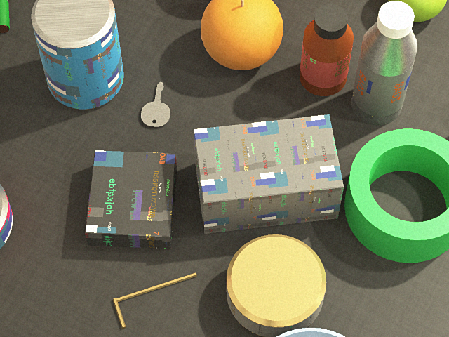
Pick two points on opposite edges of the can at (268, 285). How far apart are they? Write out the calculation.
Actual span ≈ 8.4 cm
Endpoints: (226, 285), (325, 285)
Apparent span = 325 - 226 = 99 px
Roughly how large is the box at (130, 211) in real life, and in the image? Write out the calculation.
Actual span ≈ 8.7 cm
Endpoints: (129, 246), (133, 151)
Apparent span = sqrt((133 - 129)^2 + (246 - 151)^2) = 95 px
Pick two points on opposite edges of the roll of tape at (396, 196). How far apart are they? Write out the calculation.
Actual span ≈ 11.7 cm
Endpoints: (396, 130), (396, 261)
Apparent span = 261 - 130 = 131 px
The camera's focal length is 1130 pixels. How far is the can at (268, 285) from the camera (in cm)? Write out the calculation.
Depth = focal length * actual span / apparent span = 1130 * 8.4 / 99 = 95.9 cm
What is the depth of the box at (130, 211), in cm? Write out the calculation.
Depth = focal length * actual span / apparent span = 1130 * 8.7 / 95 = 103.5 cm
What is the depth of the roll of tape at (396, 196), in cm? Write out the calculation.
Depth = focal length * actual span / apparent span = 1130 * 11.7 / 131 = 100.9 cm
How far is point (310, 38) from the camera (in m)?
1.031
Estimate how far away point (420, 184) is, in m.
1.043
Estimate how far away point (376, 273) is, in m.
1.001
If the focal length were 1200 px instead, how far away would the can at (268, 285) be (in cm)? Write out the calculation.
Depth = focal length * actual span / apparent span = 1200 * 8.4 / 99 = 101.8 cm
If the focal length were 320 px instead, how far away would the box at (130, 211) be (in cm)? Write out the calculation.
Depth = focal length * actual span / apparent span = 320 * 8.7 / 95 = 29.3 cm
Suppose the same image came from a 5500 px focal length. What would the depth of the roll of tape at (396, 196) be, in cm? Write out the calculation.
Depth = focal length * actual span / apparent span = 5500 * 11.7 / 131 = 491.2 cm
